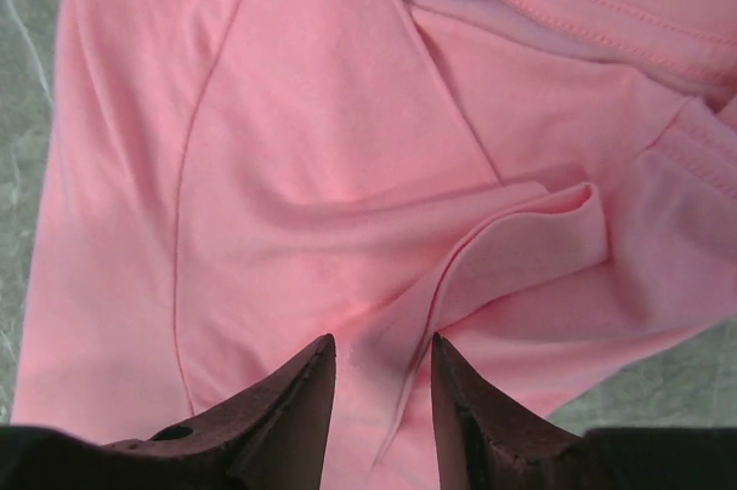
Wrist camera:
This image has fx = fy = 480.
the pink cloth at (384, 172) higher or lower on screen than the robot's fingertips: Higher.
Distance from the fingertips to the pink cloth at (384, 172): 57 mm.
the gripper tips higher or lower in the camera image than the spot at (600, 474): Higher.
